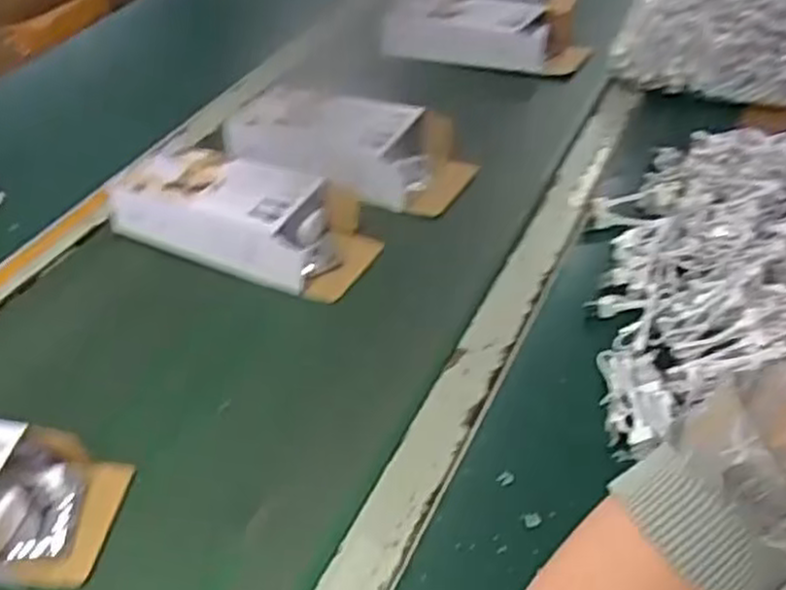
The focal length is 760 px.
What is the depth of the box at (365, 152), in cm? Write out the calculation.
Opposite edges: (239, 110), (473, 179)
Actual span ≈ 25.6 cm
Apparent span = √((473 − 239)² + (179 − 110)²) = 244 px
Depth = focal length × actual span / apparent span = 760 × 25.6 / 244 = 79.7 cm
